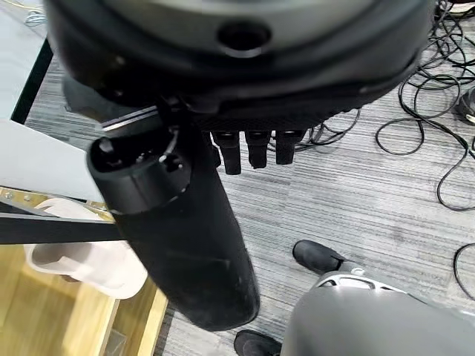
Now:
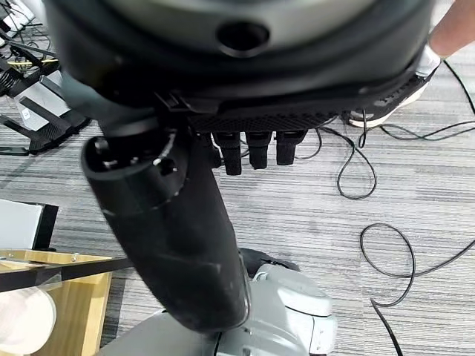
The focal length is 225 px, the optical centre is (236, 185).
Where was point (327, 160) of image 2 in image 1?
[427, 160]
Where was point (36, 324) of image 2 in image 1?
[134, 275]
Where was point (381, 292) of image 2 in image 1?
[467, 318]
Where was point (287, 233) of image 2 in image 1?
[364, 234]
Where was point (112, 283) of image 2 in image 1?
hidden
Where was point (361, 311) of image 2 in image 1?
hidden
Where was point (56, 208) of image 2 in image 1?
hidden
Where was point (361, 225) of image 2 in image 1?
[458, 241]
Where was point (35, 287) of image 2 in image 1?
hidden
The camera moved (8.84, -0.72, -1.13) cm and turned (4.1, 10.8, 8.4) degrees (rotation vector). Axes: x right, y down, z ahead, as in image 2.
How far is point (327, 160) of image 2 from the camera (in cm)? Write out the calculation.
In image 1: (427, 160)
Lens distortion: small
Corrected for the turn = (427, 160) rotated by (-4.1, -10.8, -8.4) degrees = (359, 157)
Parallax in x = 359 - 327 = 32 px
Pixels from centre = 359 - 236 = 123 px
Depth = (focal length × move right - pixels from centre × move ahead) / parallax = (225 × 8.84 - 123 × (-1.13)) / 32 = (1989 - (-138.99)) / 32 = 2127.99 / 32 = 66.5 cm
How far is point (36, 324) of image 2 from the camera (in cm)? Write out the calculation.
In image 1: (134, 275)
Lens distortion: small
Corrected for the turn = (134, 275) rotated by (-4.1, -10.8, -8.4) degrees = (91, 325)
Parallax in x = 91 - 36 = 55 px
Pixels from centre = 91 - 236 = -145 px
Depth = (focal length × move right - pixels from centre × move ahead) / parallax = (225 × 8.84 - (-145) × (-1.13)) / 55 = (1989 - 163.85) / 55 = 1825.15 / 55 = 33.2 cm
